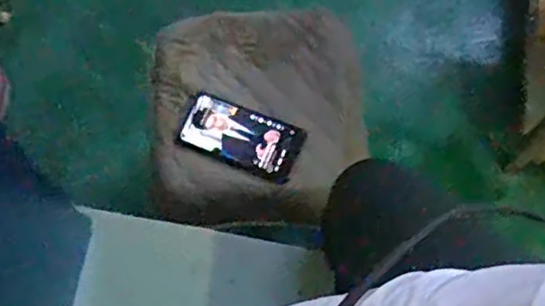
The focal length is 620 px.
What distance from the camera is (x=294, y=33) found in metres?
0.90

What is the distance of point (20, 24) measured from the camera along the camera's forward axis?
80.7 cm

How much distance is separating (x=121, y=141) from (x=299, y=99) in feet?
0.82

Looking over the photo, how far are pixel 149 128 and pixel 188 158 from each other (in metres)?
0.07

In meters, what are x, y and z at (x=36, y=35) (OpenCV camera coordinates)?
(-0.310, -0.155, 0.826)

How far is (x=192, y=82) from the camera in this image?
0.88 meters

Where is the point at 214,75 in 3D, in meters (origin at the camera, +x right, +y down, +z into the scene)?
(-0.082, -0.110, 0.884)

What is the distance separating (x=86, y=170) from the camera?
2.675ft

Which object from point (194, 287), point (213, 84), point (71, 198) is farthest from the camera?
point (213, 84)

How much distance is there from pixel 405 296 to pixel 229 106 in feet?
2.09

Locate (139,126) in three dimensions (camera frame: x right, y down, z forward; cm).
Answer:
(-18.1, -3.6, 84.7)

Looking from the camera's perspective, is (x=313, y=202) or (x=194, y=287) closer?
(x=194, y=287)

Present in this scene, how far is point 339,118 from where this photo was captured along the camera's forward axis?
0.86 m

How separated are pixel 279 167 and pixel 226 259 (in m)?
0.17

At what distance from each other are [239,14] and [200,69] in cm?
10.4

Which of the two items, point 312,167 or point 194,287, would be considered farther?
point 312,167

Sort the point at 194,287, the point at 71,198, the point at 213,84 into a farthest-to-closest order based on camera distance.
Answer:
the point at 213,84 → the point at 71,198 → the point at 194,287

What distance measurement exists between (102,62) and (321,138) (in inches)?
12.58

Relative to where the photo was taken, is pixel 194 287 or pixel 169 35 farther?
pixel 169 35

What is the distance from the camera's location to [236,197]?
2.723 feet

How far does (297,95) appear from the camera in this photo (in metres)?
0.88

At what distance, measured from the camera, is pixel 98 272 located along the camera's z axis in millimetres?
694

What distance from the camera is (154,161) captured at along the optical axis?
84.0 cm
